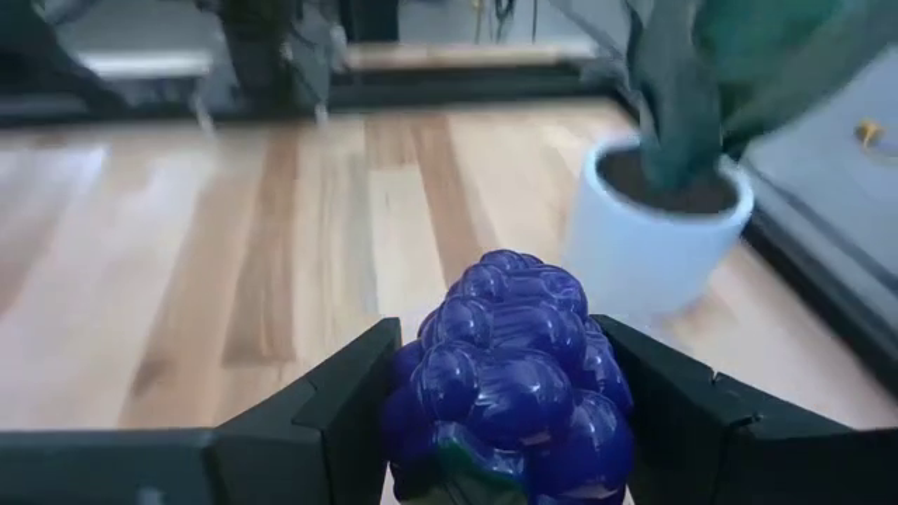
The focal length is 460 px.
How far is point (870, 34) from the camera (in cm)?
15.2
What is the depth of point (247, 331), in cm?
26.4
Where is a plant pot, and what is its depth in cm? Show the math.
Position in the image: (647, 244)
Endpoints: (571, 212), (726, 252)
Apparent size = sqrt((726 - 571)**2 + (252 - 212)**2) = 160 px
True size ~ 8.8 cm
Depth = focal length * true size / apparent size = 460 * 8.8 / 160 = 25.3 cm
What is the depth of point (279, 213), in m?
0.342
